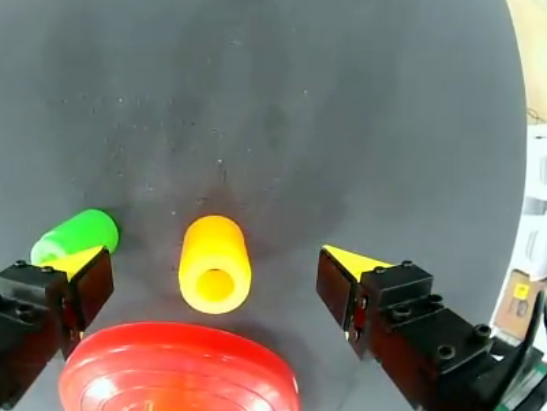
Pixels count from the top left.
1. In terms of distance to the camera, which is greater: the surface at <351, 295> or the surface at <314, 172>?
The surface at <314, 172>
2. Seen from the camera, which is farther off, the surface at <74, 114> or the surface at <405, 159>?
The surface at <405, 159>
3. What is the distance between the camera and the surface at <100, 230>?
0.122 m
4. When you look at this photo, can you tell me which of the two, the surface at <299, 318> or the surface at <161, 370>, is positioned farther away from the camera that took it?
The surface at <299, 318>
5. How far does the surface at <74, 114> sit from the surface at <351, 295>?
0.156 m
